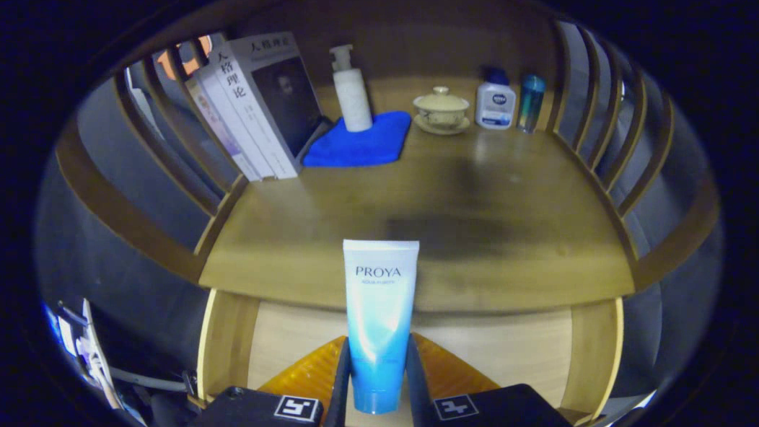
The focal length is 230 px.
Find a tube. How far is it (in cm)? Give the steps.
Location: (380, 323)
Opposite edges: (348, 326), (409, 326)
Apparent size = 409 − 348 = 61 px
Real size ≈ 3.3 cm
Depth = focal length × real size / apparent size = 230 × 3.3 / 61 = 12.4 cm
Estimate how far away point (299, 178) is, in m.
0.300
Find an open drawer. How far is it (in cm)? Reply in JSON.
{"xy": [504, 345], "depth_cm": 25.1}
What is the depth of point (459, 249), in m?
0.204
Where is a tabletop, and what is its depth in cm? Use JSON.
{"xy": [461, 222], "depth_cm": 22.0}
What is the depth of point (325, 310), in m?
0.318
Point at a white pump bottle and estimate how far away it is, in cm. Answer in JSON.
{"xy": [352, 91], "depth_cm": 26.6}
